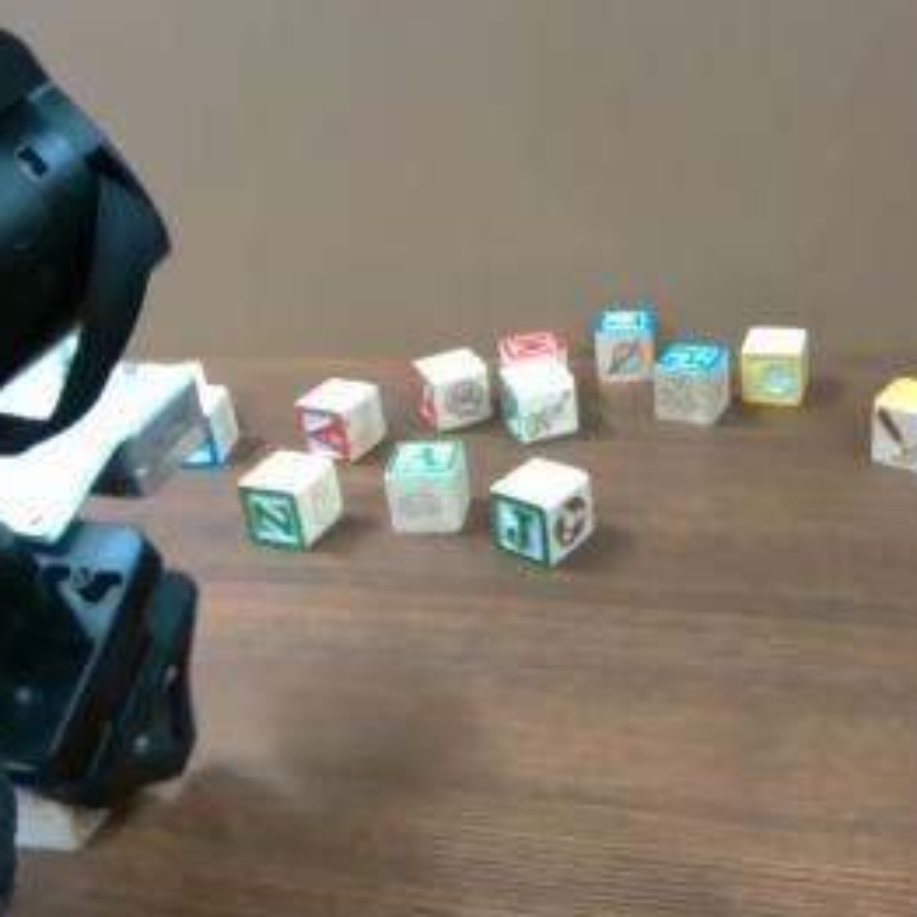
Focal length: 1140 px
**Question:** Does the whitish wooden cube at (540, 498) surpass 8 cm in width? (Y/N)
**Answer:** N

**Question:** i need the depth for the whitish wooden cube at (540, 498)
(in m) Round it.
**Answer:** about 0.46 m

